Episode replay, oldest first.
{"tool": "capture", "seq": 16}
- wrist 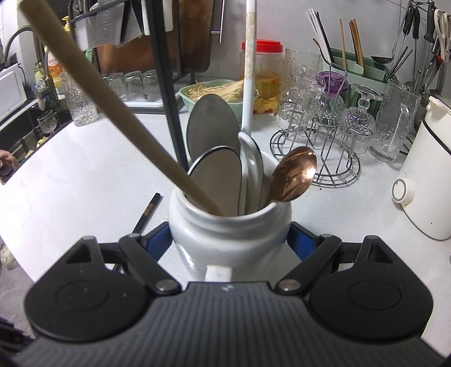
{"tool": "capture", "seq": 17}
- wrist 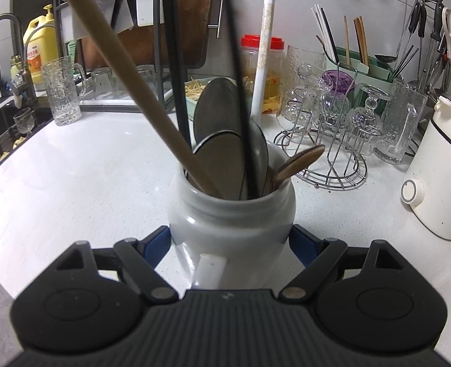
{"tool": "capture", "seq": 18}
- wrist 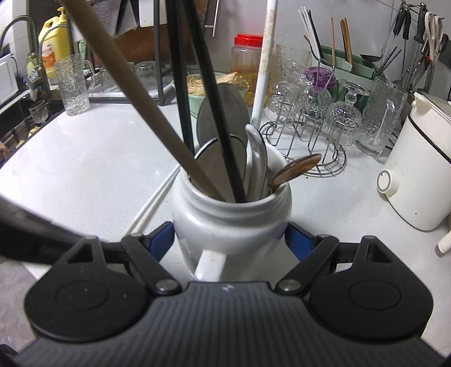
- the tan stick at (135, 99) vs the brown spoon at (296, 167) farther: the brown spoon
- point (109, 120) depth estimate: 40.9 cm
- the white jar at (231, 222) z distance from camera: 9.7 cm
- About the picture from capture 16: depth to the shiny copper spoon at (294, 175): 9.5 cm
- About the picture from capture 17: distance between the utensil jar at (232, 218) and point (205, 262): 2.7 cm
